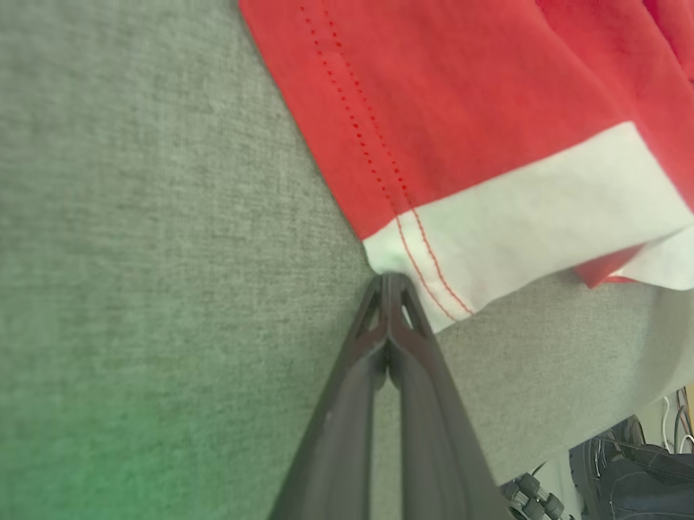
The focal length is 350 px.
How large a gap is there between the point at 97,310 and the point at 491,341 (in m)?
0.12

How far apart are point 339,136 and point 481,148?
0.04 meters

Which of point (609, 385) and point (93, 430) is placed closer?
point (93, 430)

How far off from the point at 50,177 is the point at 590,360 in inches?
8.46

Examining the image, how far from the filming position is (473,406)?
0.12 meters

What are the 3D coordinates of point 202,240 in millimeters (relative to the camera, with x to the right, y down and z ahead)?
(-31, -4, 79)

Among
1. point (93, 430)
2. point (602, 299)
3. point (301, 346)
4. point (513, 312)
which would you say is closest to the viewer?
point (93, 430)

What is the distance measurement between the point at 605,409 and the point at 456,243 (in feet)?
0.54

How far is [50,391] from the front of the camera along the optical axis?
0.216 ft

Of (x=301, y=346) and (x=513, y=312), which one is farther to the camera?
(x=513, y=312)

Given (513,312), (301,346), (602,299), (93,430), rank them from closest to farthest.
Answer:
(93,430)
(301,346)
(513,312)
(602,299)

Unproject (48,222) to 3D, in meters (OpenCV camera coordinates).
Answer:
(-0.053, -0.007, 0.067)

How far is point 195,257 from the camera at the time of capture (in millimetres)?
78

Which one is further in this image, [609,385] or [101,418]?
[609,385]

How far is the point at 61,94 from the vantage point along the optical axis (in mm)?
68

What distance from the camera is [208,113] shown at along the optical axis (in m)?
0.08

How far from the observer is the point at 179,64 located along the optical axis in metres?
0.08

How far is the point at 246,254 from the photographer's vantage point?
8.4 centimetres

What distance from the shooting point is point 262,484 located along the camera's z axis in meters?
0.08

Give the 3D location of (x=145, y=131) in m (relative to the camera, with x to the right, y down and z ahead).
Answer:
(-0.040, -0.026, 0.075)

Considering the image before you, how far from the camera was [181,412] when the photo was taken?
0.08 meters

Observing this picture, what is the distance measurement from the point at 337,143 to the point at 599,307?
0.16m

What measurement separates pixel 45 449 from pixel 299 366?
5.0 centimetres
